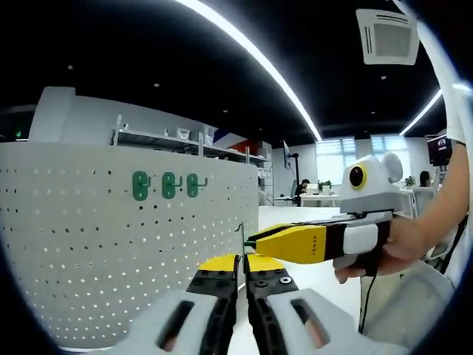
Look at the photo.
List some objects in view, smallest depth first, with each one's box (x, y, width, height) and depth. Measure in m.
green hook: [132, 171, 19, 30]; 0.204 m
green hook: [162, 172, 21, 27]; 0.245 m
green hook: [187, 173, 21, 25]; 0.285 m
metal shelf: [112, 129, 156, 34]; 1.816 m
black monitor: [282, 141, 8, 28]; 2.084 m
white desk: [300, 194, 40, 14]; 3.182 m

